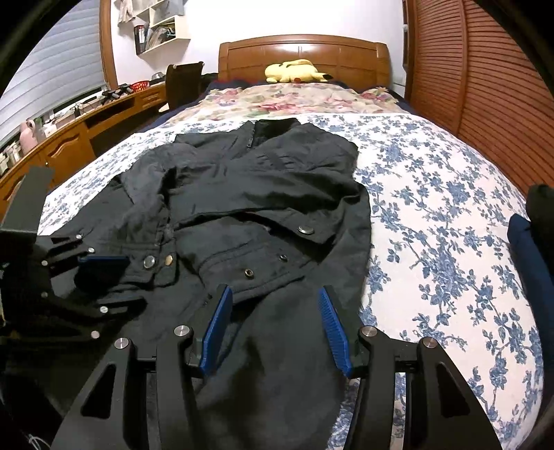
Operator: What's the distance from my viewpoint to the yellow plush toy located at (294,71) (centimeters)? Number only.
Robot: 120.2
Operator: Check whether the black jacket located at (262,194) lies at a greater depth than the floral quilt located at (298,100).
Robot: Nope.
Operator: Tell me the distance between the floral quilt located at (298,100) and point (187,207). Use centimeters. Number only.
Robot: 99.8
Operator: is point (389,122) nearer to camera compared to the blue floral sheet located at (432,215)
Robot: Nope.
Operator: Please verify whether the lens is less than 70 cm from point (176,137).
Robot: Yep.
